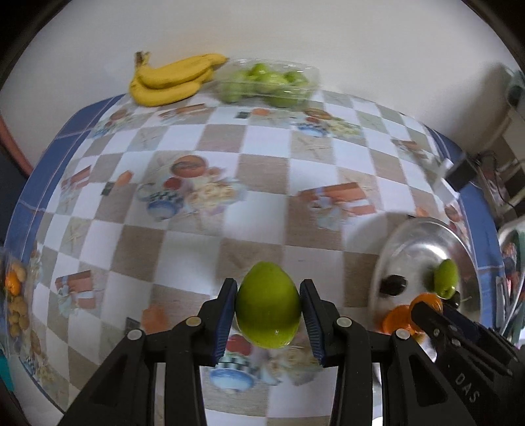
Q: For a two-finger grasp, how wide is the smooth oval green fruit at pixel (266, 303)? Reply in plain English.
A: The width across the smooth oval green fruit at pixel (266, 303) works out to 3.6 centimeters.
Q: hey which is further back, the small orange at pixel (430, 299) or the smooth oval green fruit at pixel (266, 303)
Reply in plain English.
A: Comparing the smooth oval green fruit at pixel (266, 303) and the small orange at pixel (430, 299), the more distant object is the small orange.
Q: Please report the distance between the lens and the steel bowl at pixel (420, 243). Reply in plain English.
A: In camera coordinates, the steel bowl at pixel (420, 243) has a depth of 21.5 centimeters.
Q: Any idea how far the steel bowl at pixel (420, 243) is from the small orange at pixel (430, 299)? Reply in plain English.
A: From the steel bowl at pixel (420, 243) to the small orange at pixel (430, 299) it is 12.3 centimeters.
